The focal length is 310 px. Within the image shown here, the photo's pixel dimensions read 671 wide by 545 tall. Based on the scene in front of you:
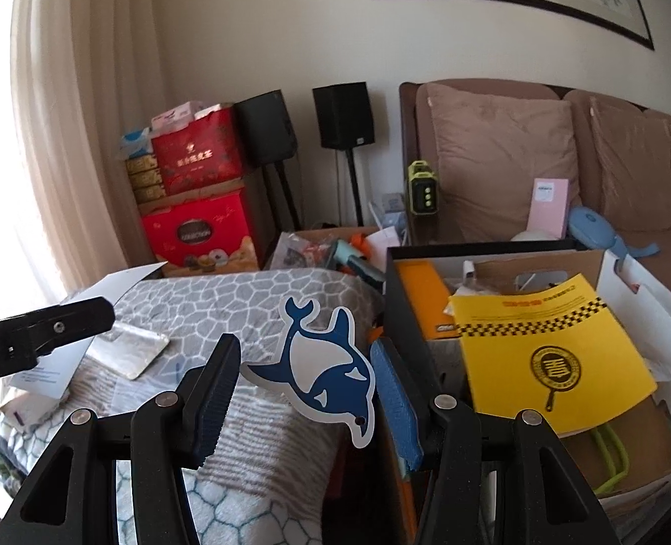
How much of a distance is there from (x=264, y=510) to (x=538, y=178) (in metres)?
0.962

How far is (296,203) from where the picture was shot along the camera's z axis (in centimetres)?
110.5

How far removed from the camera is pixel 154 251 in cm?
82.1

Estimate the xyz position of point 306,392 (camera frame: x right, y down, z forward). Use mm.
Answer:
(-11, 48, 116)

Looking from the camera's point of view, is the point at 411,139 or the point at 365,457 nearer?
the point at 365,457

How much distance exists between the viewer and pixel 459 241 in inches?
20.21

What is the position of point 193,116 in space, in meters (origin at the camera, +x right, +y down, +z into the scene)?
(-0.415, -0.465, 0.761)

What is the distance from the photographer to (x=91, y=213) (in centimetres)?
63.1

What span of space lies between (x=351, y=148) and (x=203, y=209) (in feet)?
1.815

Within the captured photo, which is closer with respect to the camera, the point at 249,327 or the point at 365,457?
the point at 365,457

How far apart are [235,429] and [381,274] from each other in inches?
21.94

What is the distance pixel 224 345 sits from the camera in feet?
0.348

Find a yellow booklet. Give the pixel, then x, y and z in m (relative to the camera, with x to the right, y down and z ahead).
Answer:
(548, 354), at (0.137, 0.053, 0.157)

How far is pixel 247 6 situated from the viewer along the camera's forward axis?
0.852 meters

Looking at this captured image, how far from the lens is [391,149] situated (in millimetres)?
1123

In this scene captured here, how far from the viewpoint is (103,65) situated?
599 mm

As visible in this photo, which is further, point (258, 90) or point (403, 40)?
point (258, 90)

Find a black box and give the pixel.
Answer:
(393, 289)

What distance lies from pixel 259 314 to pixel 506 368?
28.4 cm
